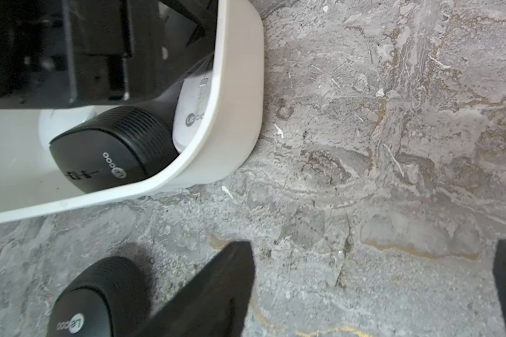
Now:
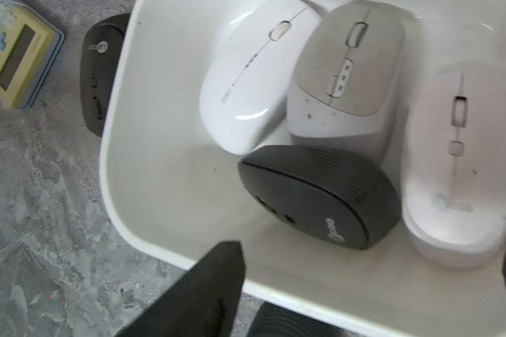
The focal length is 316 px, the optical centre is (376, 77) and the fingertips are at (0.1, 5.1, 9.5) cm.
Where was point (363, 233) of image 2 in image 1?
[134, 157]
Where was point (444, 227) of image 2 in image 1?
[190, 135]
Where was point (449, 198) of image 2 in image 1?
[195, 114]
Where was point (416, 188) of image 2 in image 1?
[177, 119]
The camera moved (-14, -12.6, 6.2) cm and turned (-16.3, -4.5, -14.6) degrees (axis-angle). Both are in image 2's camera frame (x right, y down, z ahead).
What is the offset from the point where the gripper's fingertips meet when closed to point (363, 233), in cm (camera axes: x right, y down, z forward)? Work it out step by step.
Same point in image 1: (134, 157)
Lens distortion: small
Without the rotation = (134, 157) rotated by (16.3, 4.5, 14.6) degrees = (171, 8)
Disparity in y = 8 - 233 = -225 px
Pixels from centre = 8 - 77 = -69 px
Depth = (focal length * move down - pixels from centre * move ahead) / disparity = (316 * (-12.6) - (-69) * 6.2) / (-225) = (-3981.6 - (-427.8)) / (-225) = -3553.8 / (-225) = 15.8 cm
Right of the camera ~ -0.6 cm
Down from the camera ~ 7.3 cm
Offset = (right, down, depth) - fingertips = (-0.6, 7.3, 15.8) - (0.1, 5.1, 9.5) = (-0.7, 2.2, 6.3) cm
If I closed now, would that point be between the fingertips? no
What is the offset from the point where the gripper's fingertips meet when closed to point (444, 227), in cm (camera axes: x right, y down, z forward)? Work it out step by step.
Same point in image 1: (190, 135)
Lens distortion: small
Without the rotation = (190, 135) rotated by (16.3, 4.5, 14.6) degrees = (223, 1)
Disparity in y = 1 - 227 = -226 px
Pixels from centre = 1 - 77 = -76 px
Depth = (focal length * move down - pixels from centre * move ahead) / disparity = (316 * (-12.6) - (-76) * 6.2) / (-226) = (-3981.6 - (-471.2)) / (-226) = -3510.4 / (-226) = 15.5 cm
Right of the camera ~ 3.4 cm
Down from the camera ~ 6.9 cm
Offset = (right, down, depth) - fingertips = (3.4, 6.9, 15.5) - (0.1, 5.1, 9.5) = (3.3, 1.8, 6.0) cm
If I closed now, would that point be between the fingertips? no
